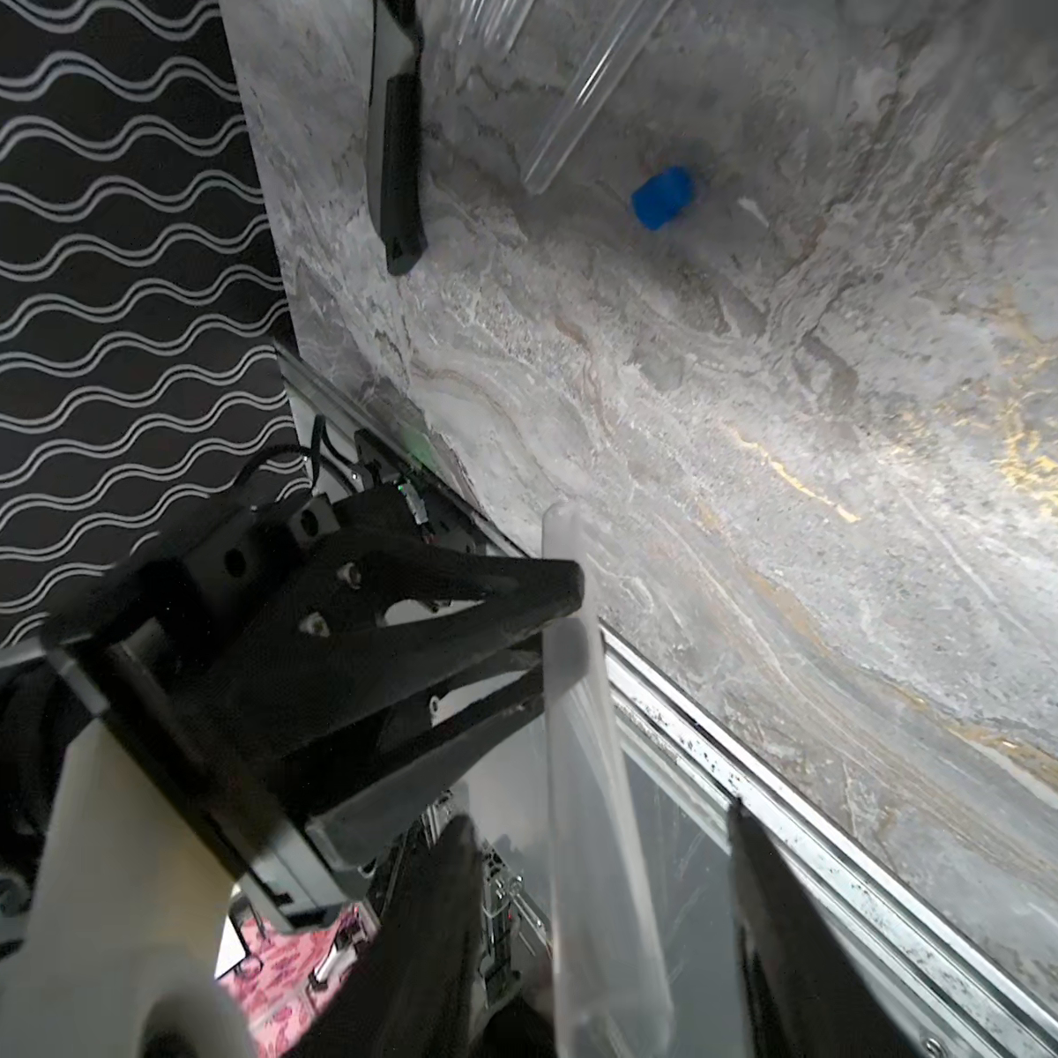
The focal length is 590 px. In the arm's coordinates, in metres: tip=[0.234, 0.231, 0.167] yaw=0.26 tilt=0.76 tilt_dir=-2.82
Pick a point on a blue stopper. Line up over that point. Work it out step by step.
Blue stopper: pixel (664, 196)
Where the gripper would land: (950, 499)
Offset right in the image ≈ -0.119 m
Offset up in the image ≈ 0.080 m
Image right, in the arm's axes = (cos(yaw), sin(yaw)) = (cos(0.26), sin(0.26)) = (0.966, 0.257)
Image up, in the arm's axes = (-sin(yaw), cos(yaw)) = (-0.257, 0.966)
Move = offset right × image right + offset up × image up = -0.119 × (0.966, 0.257) + 0.080 × (-0.257, 0.966) = (-0.136, 0.047) m
New position = tip + move = (0.234, 0.231) + (-0.136, 0.047) = (0.098, 0.278) m
Length of the move = √((-0.136)² + 0.047²) = 0.144 m
Lined up before the move (within 0.02 m)? 0.144 ≥ 0.02, so no
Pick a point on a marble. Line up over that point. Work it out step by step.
Marble: pixel (781, 376)
Where the gripper would land: (950, 499)
Offset right in the image ≈ -0.068 m
Offset up in the image ≈ 0.025 m
Image right, in the arm's axes = (cos(yaw), sin(yaw)) = (cos(0.26), sin(0.26)) = (0.966, 0.257)
Image up, in the arm's axes = (-sin(yaw), cos(yaw)) = (-0.257, 0.966)
Move = offset right × image right + offset up × image up = -0.068 × (0.966, 0.257) + 0.025 × (-0.257, 0.966) = (-0.072, 0.007) m
New position = tip + move = (0.234, 0.231) + (-0.072, 0.007) = (0.162, 0.238) m
Length of the move = √((-0.072)² + 0.007²) = 0.072 m
Lined up before the move (within 0.02 m)? 0.072 ≥ 0.02, so no
